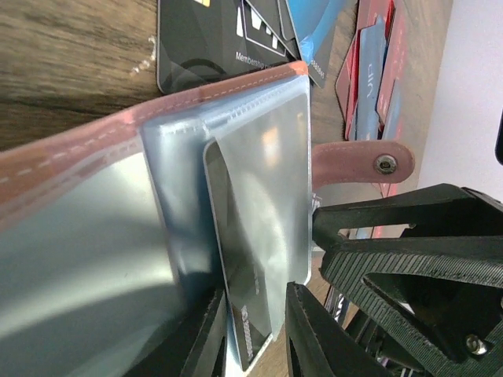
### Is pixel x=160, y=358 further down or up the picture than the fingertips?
down

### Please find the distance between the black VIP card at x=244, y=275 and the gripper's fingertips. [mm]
12

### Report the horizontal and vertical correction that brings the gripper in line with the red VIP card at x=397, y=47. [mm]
right: 116, then up: 73

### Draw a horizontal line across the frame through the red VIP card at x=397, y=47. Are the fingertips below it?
yes

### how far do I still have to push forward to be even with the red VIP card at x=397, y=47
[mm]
206

